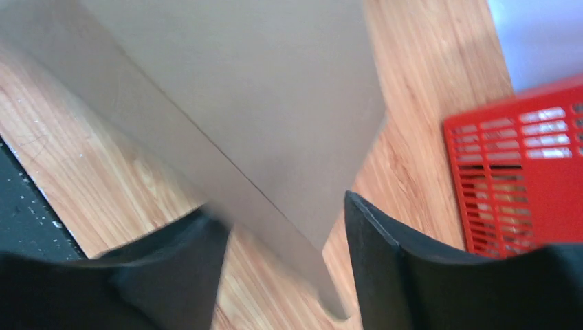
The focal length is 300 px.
[request] Let me know the depth of point [563, 137].
[reply] It's 32.1 cm away.
[request] Compute the depth of point [520, 67] in camera coordinates.
[reply] Estimated at 55.4 cm.
[request] How far from the camera would you say point [273, 289] is?
[reply] 33.3 cm or so.
[request] Has point [414, 313] got more than 4.4 cm of space between it and the camera? (Y/N)
[reply] Y
